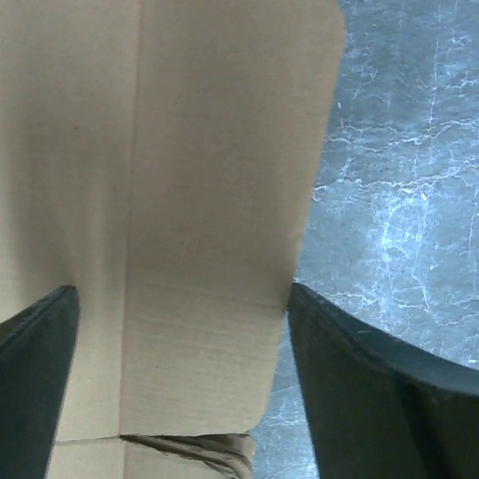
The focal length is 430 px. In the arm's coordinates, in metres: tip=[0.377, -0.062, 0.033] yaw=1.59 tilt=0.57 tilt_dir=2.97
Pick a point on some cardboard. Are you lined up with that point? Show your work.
Cardboard: pixel (22, 147)
Where the gripper would land: (178, 284)
Offset right in the image ≈ -0.050 m
Offset up in the image ≈ 0.050 m
Image right, in the arm's axes = (cos(yaw), sin(yaw)) = (cos(1.59), sin(1.59)) = (-0.019, 1.000)
Image up, in the arm's axes = (-sin(yaw), cos(yaw)) = (-1.000, -0.019)
Move = offset right · image right + offset up · image up = -0.050 · (-0.019, 1.000) + 0.050 · (-1.000, -0.019) = (-0.049, -0.051) m
New position = tip + move = (0.377, -0.062) + (-0.049, -0.051) = (0.328, -0.113) m
Distance to move = √((-0.049)² + (-0.051)²) = 0.071 m
Lined up (within 0.02 m)? 0.071 ≥ 0.02, so no
